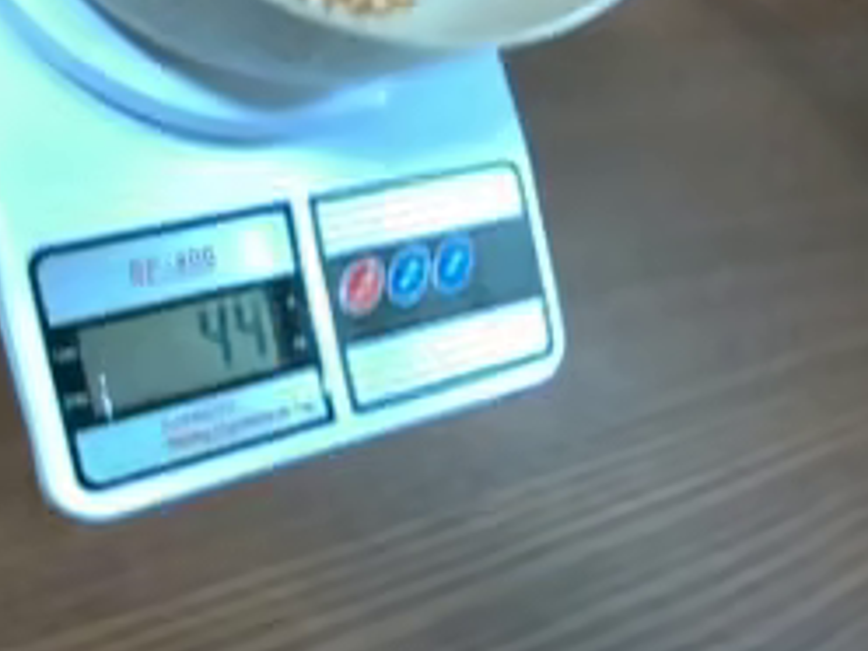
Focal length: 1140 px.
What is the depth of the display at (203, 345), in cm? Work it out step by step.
Actual span: about 4.9 cm
Edges: (84, 376), (278, 327)
Span in pixels = sqrt((278 - 84)^2 + (376 - 327)^2) = 200 px
Distance = focal length * actual span / span in pixels = 1140 * 4.9 / 200 = 27.9 cm
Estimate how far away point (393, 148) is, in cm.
29.4
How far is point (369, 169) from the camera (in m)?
0.290
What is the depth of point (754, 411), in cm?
36.5
